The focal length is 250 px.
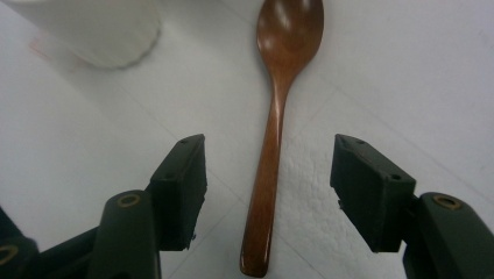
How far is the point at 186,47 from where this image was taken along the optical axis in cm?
17.3

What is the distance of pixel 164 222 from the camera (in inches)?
2.81

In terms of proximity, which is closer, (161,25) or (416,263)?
(416,263)

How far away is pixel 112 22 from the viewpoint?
13.5 cm

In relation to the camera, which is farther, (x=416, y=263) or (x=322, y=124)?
(x=322, y=124)

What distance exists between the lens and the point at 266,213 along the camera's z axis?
0.14 m

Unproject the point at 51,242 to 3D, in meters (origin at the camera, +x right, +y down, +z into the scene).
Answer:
(-0.121, 0.064, 0.156)

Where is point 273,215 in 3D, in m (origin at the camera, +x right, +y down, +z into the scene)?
(0.015, 0.044, 0.146)

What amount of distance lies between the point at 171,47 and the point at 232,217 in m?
0.12

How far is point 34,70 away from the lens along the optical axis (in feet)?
0.59

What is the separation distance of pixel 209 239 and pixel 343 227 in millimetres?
77

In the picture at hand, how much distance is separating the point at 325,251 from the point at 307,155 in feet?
0.18

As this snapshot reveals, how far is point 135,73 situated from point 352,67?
0.14 m

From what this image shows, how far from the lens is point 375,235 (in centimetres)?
7.3

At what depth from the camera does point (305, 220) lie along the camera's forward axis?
147 mm

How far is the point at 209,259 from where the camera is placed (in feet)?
0.48

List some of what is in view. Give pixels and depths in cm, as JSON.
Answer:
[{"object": "wooden spoon", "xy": [279, 109], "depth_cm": 15.3}]
